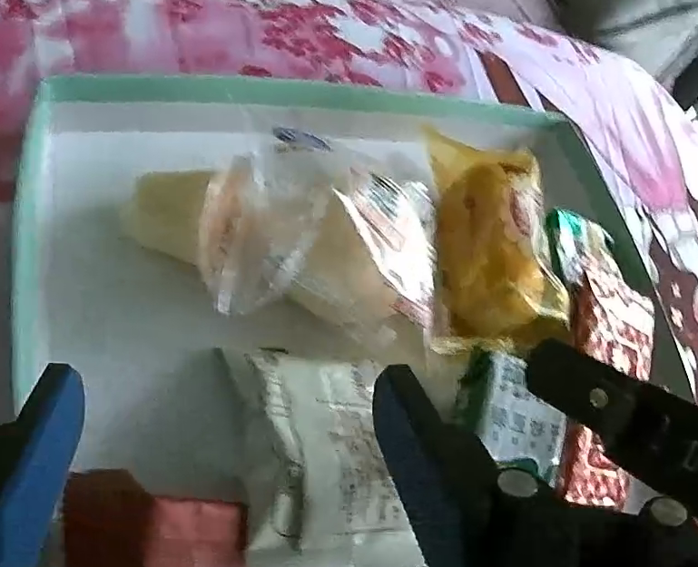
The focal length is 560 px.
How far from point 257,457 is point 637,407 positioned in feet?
0.354

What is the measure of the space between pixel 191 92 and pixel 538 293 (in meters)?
0.166

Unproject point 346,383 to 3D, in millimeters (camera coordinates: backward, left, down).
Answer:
(-187, 0, 34)

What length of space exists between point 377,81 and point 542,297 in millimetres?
156

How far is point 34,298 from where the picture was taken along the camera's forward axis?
170 mm

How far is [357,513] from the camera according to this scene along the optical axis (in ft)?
0.511

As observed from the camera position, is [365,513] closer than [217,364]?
Yes

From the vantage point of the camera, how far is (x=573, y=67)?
41.6 centimetres

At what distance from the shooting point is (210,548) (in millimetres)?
132

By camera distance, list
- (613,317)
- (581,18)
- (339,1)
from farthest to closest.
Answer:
(581,18) → (339,1) → (613,317)

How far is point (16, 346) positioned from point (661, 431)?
16.7 cm

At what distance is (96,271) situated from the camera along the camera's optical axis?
189 mm

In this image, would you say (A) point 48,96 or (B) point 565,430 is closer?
(A) point 48,96

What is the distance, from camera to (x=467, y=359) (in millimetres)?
208

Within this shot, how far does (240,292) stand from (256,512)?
0.067m

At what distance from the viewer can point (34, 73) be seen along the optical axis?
0.215 meters

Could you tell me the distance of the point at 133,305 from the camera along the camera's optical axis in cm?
19.0

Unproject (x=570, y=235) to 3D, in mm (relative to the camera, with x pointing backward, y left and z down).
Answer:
(-263, -112, -21)

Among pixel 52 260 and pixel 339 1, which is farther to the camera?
pixel 339 1

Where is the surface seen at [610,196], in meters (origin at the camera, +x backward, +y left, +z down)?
(-0.297, -0.155, -0.046)

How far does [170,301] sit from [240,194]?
1.98 inches

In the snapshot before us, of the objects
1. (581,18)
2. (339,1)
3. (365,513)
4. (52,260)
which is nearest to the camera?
(365,513)

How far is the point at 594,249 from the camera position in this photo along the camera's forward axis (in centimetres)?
26.7
